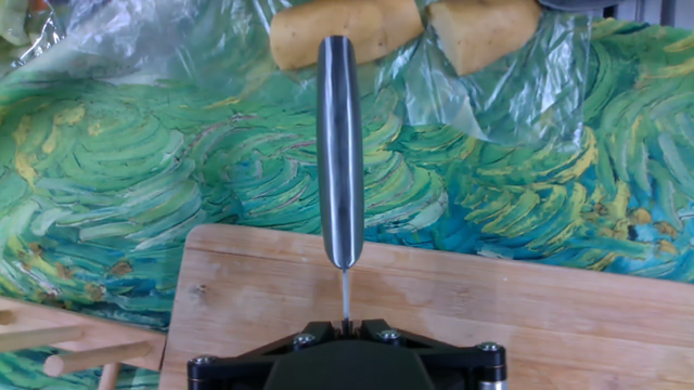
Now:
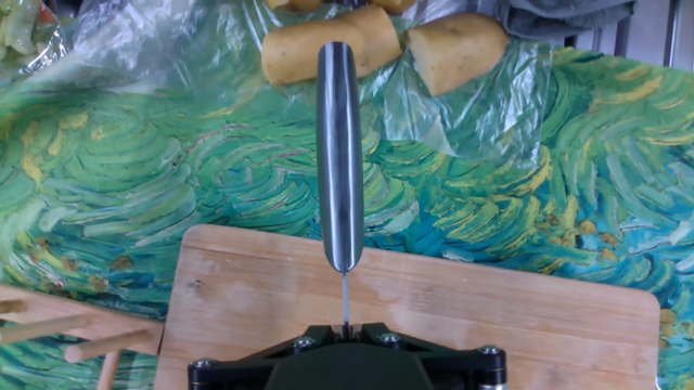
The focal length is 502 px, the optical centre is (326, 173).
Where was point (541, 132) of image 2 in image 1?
[583, 112]
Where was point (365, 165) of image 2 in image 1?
[386, 154]
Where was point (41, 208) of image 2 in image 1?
[34, 210]
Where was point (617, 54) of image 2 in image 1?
[664, 24]
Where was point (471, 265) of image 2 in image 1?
[510, 263]
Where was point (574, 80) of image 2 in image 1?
[616, 54]
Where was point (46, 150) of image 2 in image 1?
[40, 147]
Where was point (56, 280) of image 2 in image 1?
[50, 288]
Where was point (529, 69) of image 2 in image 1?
[566, 43]
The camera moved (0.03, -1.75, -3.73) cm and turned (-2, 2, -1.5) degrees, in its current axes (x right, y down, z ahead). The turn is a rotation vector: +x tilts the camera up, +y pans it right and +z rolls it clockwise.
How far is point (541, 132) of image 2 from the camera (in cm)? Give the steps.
Same point in image 1: (583, 112)
Lens distortion: small
Without the rotation = (583, 112) rotated by (2, -2, 1.5) degrees = (564, 102)
Shift in y = 102 - 132 = -30 px
Pixels from centre = 102 - 173 = -71 px
Depth = (focal length * move down - pixels from centre * move ahead) / shift = (502 * (-1.75) - (-71) * (-3.73)) / (-30) = (-878.5 - 264.83) / (-30) = -1143.33 / (-30) = 38.1 cm
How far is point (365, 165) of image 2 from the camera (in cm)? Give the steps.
Same point in image 1: (386, 154)
Lens distortion: small
Without the rotation = (386, 154) rotated by (2, -2, 1.5) degrees = (369, 138)
Shift in y = 138 - 165 = -27 px
Pixels from centre = 138 - 173 = -35 px
Depth = (focal length * move down - pixels from centre * move ahead) / shift = (502 * (-1.75) - (-35) * (-3.73)) / (-27) = (-878.5 - 130.55) / (-27) = -1009.05 / (-27) = 37.4 cm
